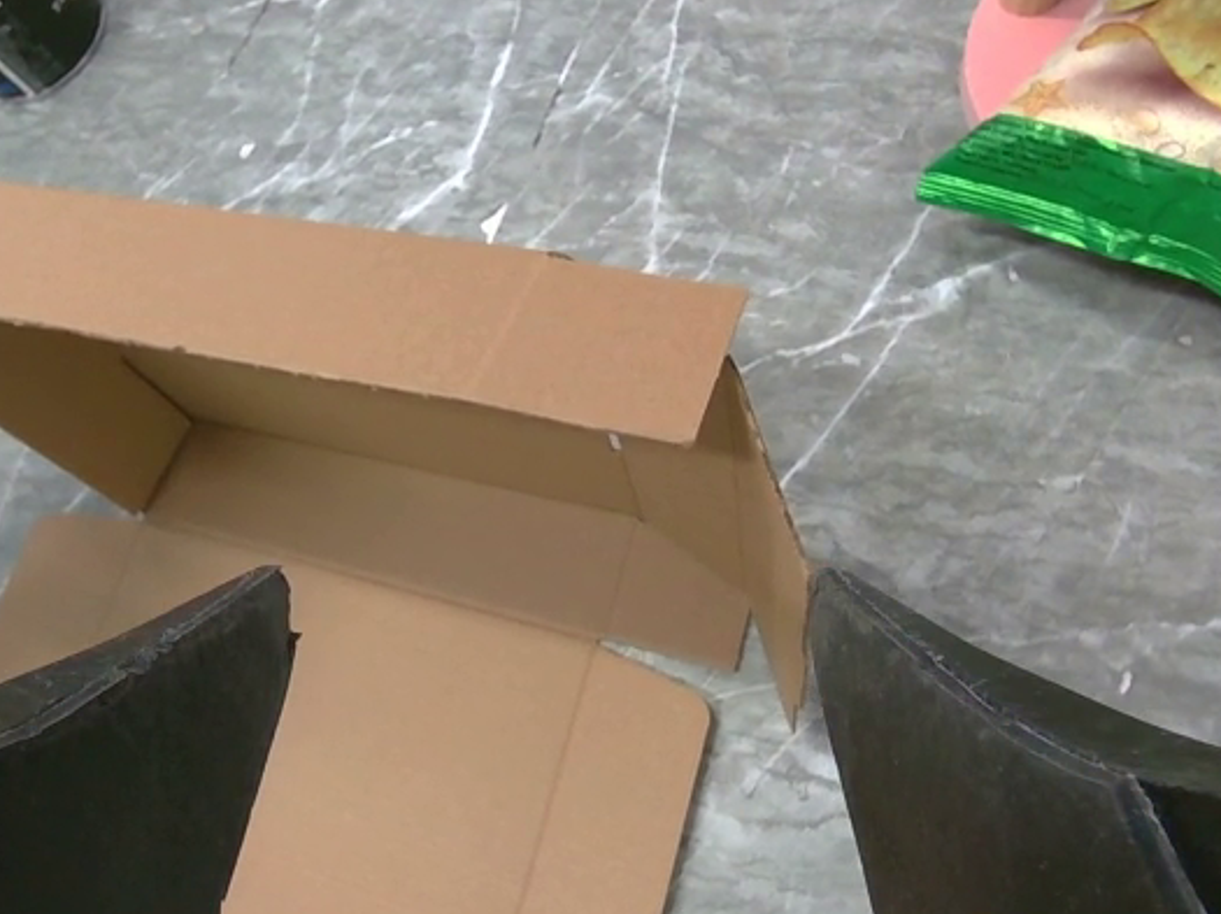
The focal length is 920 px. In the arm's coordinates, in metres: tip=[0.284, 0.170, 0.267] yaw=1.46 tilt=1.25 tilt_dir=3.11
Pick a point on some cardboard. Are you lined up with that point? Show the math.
Cardboard: pixel (494, 450)
Spot straight below the gripper: (716, 737)
Gap right in the picture ≈ -0.087 m
Gap up in the picture ≈ 0.118 m
Picture right, in the arm's axes = (cos(yaw), sin(yaw)) = (cos(1.46), sin(1.46)) = (0.111, 0.994)
Picture up, in the arm's axes = (-sin(yaw), cos(yaw)) = (-0.994, 0.111)
Move = gap right * picture right + gap up * picture up = -0.087 * (0.111, 0.994) + 0.118 * (-0.994, 0.111) = (-0.127, -0.073) m
New position = tip + move = (0.284, 0.170) + (-0.127, -0.073) = (0.157, 0.097) m
Length of the move = sqrt((-0.127)^2 + (-0.073)^2) = 0.146 m
Lined up (within 0.02 m)? 0.146 >= 0.02, so no
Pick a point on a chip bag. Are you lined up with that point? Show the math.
Chip bag: pixel (1150, 147)
Spot straight below the gripper: (716, 737)
Gap right in the picture ≈ 0.177 m
Gap up in the picture ≈ 0.198 m
Picture right, in the arm's axes = (cos(yaw), sin(yaw)) = (cos(1.46), sin(1.46)) = (0.111, 0.994)
Picture up, in the arm's axes = (-sin(yaw), cos(yaw)) = (-0.994, 0.111)
Move = gap right * picture right + gap up * picture up = 0.177 * (0.111, 0.994) + 0.198 * (-0.994, 0.111) = (-0.177, 0.198) m
New position = tip + move = (0.284, 0.170) + (-0.177, 0.198) = (0.107, 0.368) m
Length of the move = sqrt((-0.177)^2 + 0.198^2) = 0.266 m
Lined up (within 0.02 m)? 0.266 >= 0.02, so no
